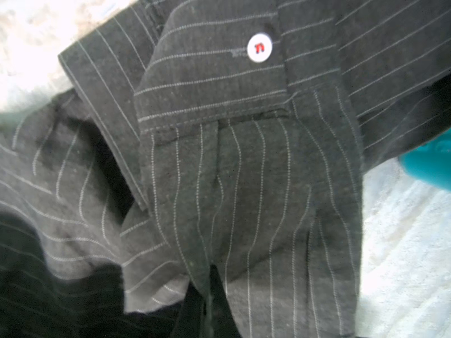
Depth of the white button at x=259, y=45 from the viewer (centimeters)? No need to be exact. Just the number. 9
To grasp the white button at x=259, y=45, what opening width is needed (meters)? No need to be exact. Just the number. 0.01
